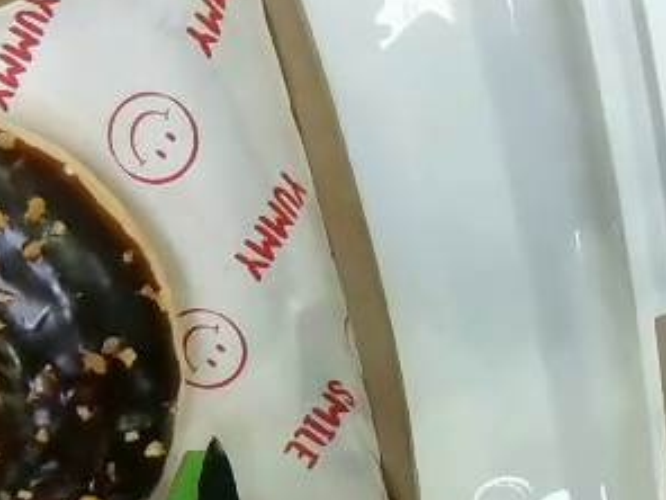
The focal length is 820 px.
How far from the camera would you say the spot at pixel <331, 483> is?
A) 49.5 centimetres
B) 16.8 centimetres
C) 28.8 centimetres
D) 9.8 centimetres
B

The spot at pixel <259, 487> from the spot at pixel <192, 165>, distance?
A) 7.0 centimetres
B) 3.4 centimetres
A

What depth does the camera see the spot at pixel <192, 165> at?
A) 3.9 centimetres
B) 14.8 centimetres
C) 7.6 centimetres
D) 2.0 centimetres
B

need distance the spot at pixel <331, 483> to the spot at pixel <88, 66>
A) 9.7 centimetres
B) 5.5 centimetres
A

